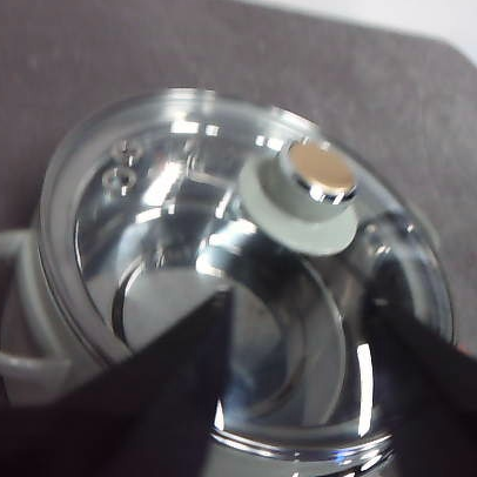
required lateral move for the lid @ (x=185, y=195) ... left
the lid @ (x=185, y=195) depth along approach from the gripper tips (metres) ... 0.225
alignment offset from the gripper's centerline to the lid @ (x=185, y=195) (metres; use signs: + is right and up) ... -0.078, -0.055
